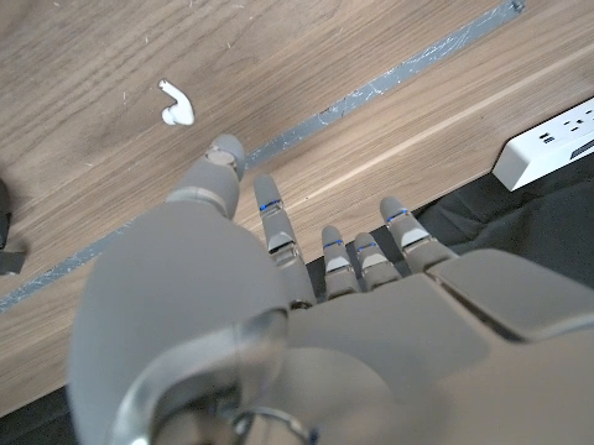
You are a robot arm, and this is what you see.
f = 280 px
The actual distance between the AirPod near x=178, y=108 and pixel x=66, y=210 is close to 0.139 metres.
The camera sees the white power strip near x=557, y=136 at a depth of 0.413 metres.
The range from the camera to the AirPod near x=178, y=108 is 0.211 metres.
Of pixel x=522, y=66 and pixel x=145, y=22, the one in front from the camera's view is pixel x=145, y=22.
In this photo, of pixel x=47, y=398 and pixel x=353, y=105, the more distant one is pixel x=47, y=398.
Seen from the camera, pixel x=45, y=17 lies at a depth of 0.149 metres.
The distance from the camera to pixel x=333, y=48 is 0.225 metres.
